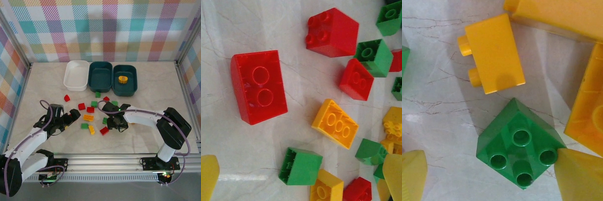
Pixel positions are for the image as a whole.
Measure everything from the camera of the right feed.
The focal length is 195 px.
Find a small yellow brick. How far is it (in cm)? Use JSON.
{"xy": [494, 53], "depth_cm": 8.4}
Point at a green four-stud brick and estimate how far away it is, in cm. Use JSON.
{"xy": [520, 142], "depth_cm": 8.7}
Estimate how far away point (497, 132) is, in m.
0.090
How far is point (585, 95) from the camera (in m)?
0.092
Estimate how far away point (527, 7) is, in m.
0.064
